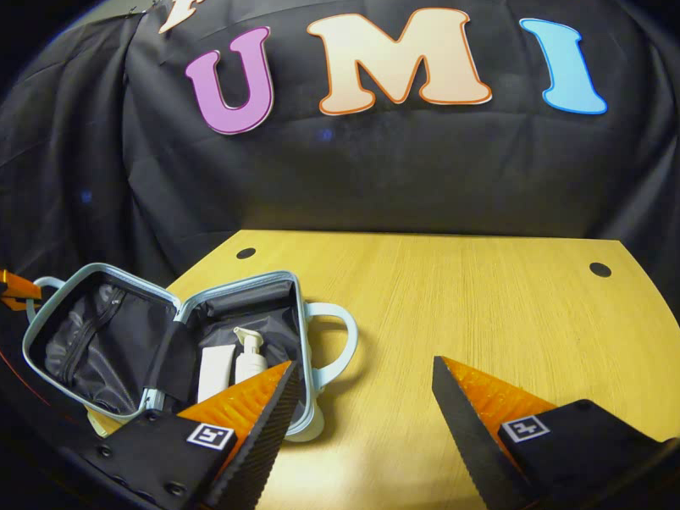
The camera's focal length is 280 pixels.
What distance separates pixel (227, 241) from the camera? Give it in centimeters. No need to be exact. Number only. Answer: 80
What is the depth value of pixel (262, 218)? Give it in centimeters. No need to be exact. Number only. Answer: 74
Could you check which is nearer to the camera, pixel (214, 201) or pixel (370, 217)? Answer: pixel (370, 217)
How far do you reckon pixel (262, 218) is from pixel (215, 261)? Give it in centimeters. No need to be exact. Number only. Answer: 19
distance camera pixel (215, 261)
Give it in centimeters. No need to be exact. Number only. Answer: 70
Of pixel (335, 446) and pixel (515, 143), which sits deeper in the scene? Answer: pixel (515, 143)
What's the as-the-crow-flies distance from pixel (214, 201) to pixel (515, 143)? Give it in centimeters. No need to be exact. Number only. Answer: 81
